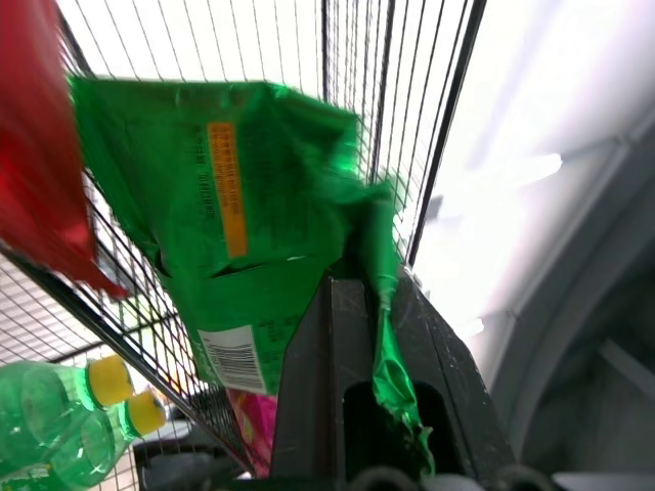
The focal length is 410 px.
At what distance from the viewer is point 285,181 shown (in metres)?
0.11

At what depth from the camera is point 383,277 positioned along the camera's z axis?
7.5 cm

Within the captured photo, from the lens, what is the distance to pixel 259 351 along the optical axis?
0.14 meters

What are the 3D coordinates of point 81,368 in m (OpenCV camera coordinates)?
(-0.143, 0.071, 0.232)

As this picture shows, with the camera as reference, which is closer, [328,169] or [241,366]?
[328,169]

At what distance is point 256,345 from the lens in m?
0.14

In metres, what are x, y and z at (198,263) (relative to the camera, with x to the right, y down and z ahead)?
(-0.039, 0.005, 0.123)

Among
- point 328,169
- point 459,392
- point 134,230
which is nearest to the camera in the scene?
point 459,392

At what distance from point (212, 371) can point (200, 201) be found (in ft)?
0.26

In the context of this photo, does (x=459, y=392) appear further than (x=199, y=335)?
No

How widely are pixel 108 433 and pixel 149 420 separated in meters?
0.02

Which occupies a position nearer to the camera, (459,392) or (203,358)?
(459,392)

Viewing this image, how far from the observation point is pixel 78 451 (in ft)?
0.74

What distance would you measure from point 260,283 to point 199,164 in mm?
42

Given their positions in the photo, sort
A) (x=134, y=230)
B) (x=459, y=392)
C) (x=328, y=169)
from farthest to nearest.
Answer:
1. (x=134, y=230)
2. (x=328, y=169)
3. (x=459, y=392)

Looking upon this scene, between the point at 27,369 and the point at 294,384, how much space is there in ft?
0.74

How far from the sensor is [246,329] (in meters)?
0.14

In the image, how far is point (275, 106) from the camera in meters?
0.09

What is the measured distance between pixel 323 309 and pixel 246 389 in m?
0.10

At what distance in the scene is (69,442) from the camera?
0.22m

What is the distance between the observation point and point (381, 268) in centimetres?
7.6

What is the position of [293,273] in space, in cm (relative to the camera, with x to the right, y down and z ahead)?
(-1.0, 0.8, 12.1)

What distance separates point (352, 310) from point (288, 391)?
18 millimetres
